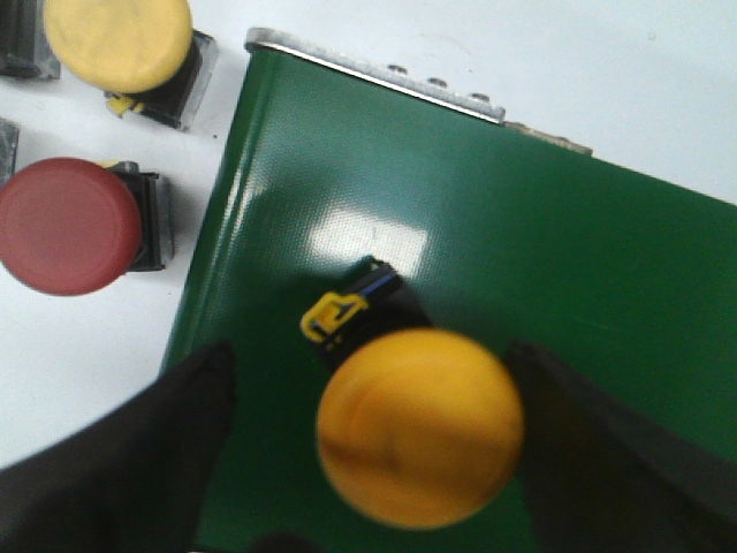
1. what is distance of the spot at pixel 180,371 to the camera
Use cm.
10 cm
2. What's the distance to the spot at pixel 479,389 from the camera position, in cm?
11 cm
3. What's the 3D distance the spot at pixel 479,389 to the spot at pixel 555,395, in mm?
15 mm
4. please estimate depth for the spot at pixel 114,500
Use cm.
8 cm
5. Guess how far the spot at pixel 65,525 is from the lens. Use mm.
65 mm
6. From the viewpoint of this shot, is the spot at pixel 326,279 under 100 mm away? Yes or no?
no
